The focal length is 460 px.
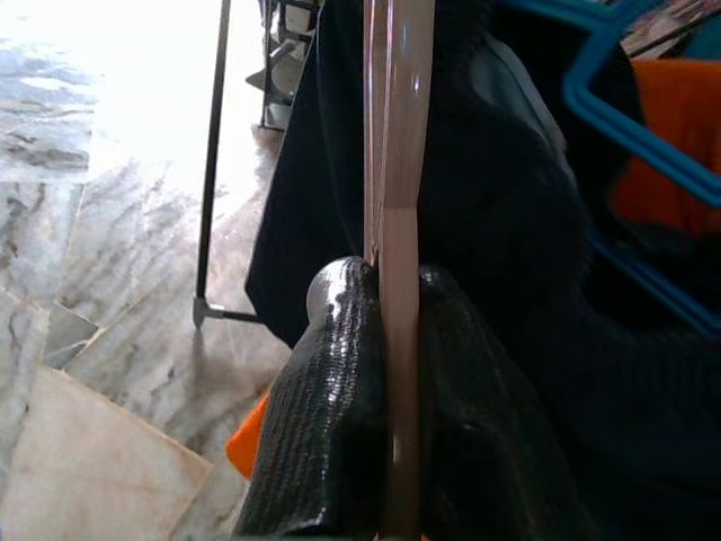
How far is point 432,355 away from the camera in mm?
64

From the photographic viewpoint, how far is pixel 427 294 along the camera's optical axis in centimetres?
7.3

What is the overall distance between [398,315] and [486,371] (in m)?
0.016

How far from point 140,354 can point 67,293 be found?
0.194 meters

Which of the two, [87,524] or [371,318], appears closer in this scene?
[371,318]

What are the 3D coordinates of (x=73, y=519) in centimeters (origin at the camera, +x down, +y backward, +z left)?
(36.7, -65.0, 41.9)

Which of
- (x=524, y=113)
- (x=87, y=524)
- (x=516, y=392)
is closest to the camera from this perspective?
(x=516, y=392)

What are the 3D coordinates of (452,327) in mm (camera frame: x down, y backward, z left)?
(9, -67, -13)

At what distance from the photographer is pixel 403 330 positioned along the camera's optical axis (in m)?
0.070

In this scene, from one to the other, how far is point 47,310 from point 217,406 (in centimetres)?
36.4

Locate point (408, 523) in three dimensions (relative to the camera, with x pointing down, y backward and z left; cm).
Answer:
(3.6, -6.3, -0.6)

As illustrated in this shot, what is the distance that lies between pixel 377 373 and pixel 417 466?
0.014 m

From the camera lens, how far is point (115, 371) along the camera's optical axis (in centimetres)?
79.0

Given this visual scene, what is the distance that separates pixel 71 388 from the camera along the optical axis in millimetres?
755

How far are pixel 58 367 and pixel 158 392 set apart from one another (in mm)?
173

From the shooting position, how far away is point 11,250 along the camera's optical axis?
87.7 centimetres

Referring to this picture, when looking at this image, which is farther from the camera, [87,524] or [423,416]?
[87,524]

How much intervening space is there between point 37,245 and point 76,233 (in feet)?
0.229

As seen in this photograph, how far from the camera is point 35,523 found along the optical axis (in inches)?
25.05

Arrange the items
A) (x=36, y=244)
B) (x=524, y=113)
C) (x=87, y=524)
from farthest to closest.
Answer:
(x=36, y=244) → (x=87, y=524) → (x=524, y=113)

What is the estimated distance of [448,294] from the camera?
0.236ft

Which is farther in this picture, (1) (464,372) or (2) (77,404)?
(2) (77,404)

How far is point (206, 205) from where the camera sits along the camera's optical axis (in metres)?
0.756
